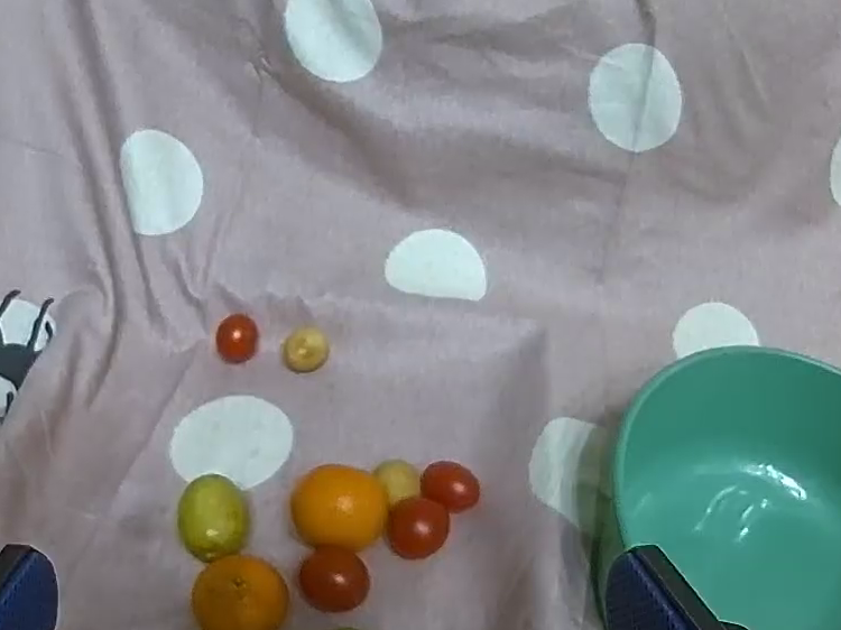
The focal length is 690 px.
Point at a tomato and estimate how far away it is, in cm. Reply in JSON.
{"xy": [332, 578], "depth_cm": 28.9}
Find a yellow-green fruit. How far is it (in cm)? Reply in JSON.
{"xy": [213, 513], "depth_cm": 31.0}
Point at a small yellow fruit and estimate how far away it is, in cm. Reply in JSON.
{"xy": [400, 478], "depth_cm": 33.3}
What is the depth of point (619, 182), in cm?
42.3
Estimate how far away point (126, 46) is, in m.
0.430
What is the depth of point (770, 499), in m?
0.322
